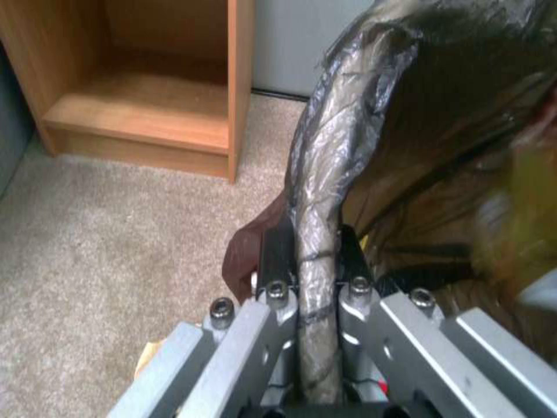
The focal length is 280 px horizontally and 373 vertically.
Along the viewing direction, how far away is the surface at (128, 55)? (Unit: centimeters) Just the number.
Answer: 72.3
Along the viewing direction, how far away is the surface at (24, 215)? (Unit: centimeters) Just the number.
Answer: 48.3
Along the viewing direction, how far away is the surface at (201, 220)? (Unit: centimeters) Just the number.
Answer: 54.0
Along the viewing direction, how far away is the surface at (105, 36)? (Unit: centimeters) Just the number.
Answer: 69.8
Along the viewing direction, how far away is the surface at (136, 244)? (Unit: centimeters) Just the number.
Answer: 49.0
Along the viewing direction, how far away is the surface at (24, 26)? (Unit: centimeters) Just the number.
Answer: 48.4
